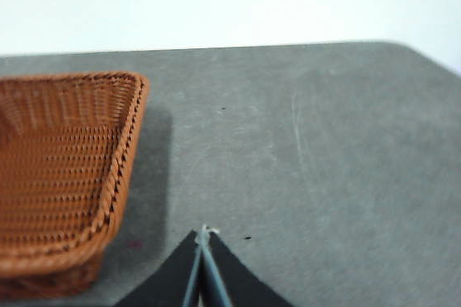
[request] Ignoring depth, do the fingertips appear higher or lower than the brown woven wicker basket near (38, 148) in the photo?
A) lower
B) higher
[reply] A)
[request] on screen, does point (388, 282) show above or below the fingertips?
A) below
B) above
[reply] A)
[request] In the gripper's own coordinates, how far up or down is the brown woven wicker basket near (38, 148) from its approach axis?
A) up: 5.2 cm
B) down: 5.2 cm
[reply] B)
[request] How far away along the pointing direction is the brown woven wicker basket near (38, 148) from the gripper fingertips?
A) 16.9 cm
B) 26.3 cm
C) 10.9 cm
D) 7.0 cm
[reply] B)
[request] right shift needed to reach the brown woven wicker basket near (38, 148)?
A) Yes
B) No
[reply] B)
